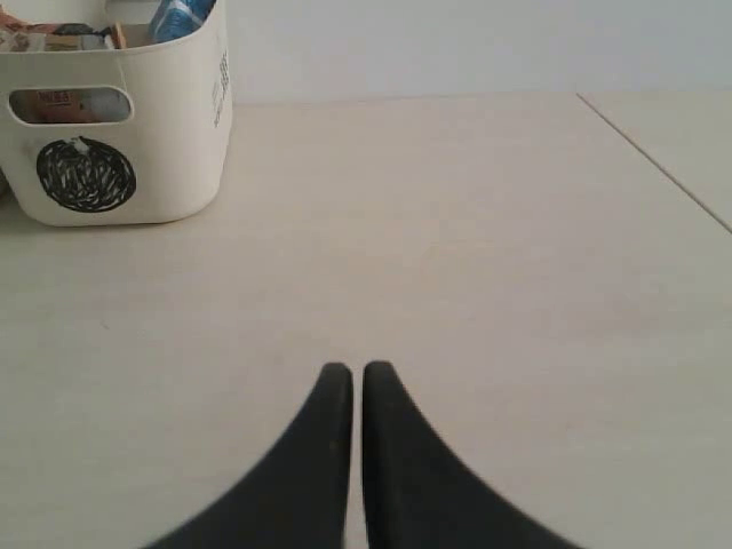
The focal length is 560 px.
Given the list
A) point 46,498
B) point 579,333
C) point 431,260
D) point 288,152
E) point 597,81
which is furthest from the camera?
point 597,81

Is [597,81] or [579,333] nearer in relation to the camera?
[579,333]

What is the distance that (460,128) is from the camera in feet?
1.996

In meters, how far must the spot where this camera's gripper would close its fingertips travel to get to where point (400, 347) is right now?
0.235

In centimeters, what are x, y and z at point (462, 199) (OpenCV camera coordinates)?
(8.6, -4.4, 49.2)

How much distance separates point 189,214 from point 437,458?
1.367ft

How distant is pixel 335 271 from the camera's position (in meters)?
0.413

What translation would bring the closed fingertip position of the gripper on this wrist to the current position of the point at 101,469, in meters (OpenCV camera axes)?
(-0.132, 0.079, 0.167)

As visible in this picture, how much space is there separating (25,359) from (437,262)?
27.7 centimetres

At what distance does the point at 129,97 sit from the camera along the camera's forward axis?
379 millimetres

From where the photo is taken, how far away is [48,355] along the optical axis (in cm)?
34.8

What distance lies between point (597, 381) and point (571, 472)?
6.7 centimetres

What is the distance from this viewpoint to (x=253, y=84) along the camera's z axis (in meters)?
0.641

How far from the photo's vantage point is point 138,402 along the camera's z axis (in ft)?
1.049

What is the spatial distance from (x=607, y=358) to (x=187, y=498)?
250mm

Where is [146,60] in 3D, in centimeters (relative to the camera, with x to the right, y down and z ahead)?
(-14.1, -12.3, 36.9)

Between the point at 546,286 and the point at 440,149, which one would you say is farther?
the point at 440,149

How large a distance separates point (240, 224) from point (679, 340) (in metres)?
0.326

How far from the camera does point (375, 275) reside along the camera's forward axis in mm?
409

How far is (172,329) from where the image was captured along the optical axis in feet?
1.197

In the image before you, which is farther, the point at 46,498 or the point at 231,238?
the point at 231,238

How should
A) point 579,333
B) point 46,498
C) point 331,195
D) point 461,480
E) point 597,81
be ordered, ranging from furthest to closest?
point 597,81
point 331,195
point 579,333
point 46,498
point 461,480

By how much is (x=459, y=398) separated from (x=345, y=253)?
0.500 ft

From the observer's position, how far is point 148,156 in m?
0.413

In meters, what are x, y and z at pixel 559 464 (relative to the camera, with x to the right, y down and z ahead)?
(0.100, 0.109, 0.289)

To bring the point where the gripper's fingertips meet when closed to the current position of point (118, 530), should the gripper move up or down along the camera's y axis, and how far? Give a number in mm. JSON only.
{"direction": "down", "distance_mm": 97}

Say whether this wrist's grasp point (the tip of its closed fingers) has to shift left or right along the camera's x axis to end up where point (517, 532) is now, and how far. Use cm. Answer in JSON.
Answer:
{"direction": "right", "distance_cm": 1.7}
